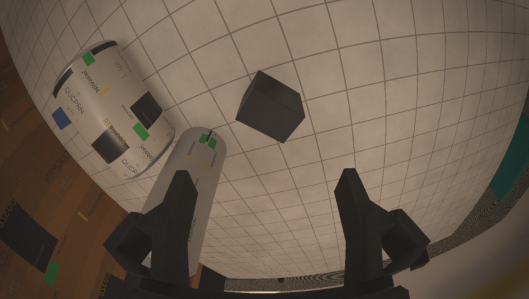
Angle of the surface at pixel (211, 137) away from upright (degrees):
0
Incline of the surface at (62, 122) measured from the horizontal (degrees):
0
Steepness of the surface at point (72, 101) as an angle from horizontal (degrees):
14
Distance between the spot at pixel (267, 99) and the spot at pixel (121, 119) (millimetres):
108
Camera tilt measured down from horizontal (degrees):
50
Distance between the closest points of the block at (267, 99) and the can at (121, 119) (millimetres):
63
